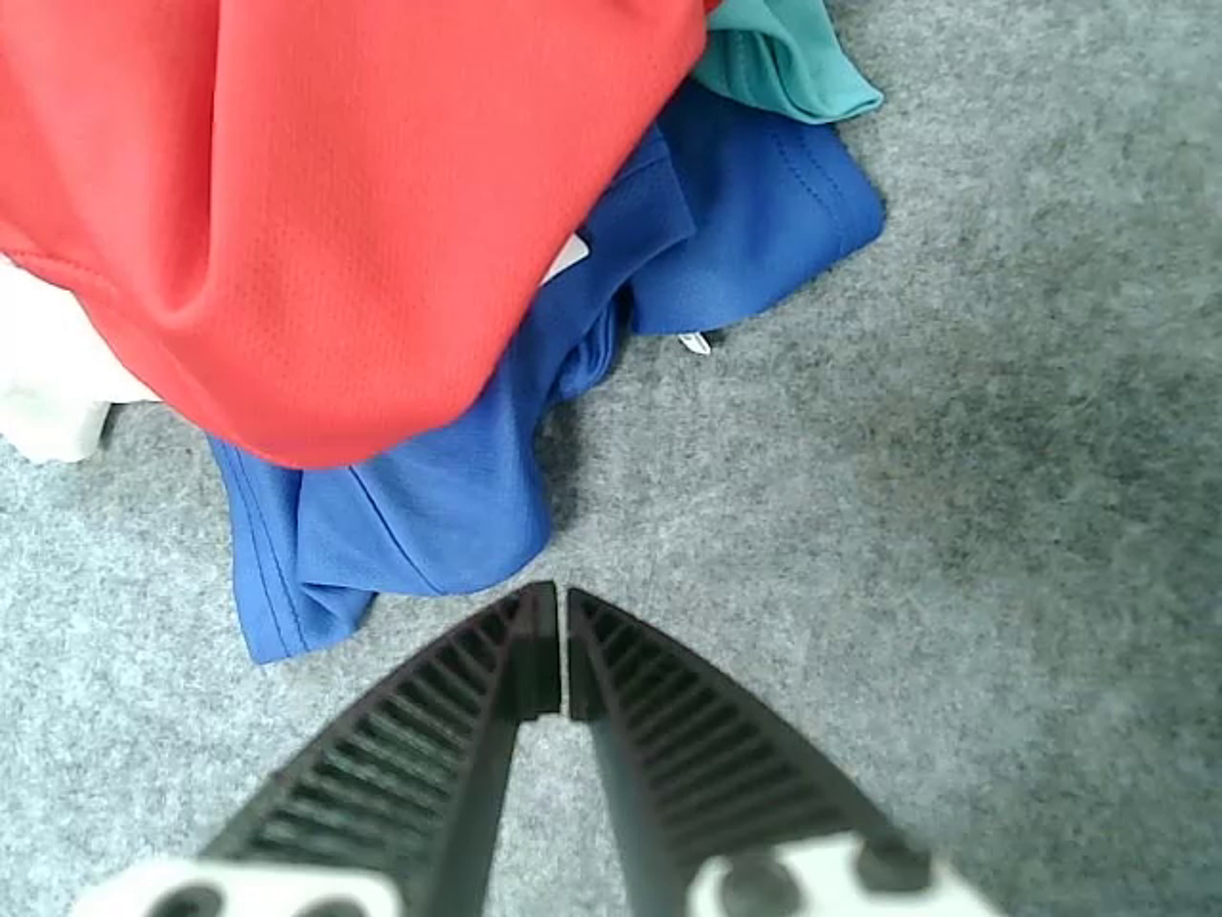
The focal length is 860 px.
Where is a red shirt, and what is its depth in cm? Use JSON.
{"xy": [384, 191], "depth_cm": 13.3}
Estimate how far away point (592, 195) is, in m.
0.14
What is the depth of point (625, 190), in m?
0.21
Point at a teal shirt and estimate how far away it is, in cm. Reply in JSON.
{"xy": [783, 65], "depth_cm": 21.2}
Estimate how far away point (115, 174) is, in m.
0.13
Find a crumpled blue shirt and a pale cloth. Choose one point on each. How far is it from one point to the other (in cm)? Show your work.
Crumpled blue shirt: at (442, 497), depth ≈ 22.9 cm
Pale cloth: at (48, 402), depth ≈ 26.4 cm
Difference across the image ≈ 13.0 cm
Depth difference = 26.4 - 22.9 = 3.5 cm
Distance = √(difference across the image² + depth difference²) = √(13.0² + 3.5²) = 13.5 cm
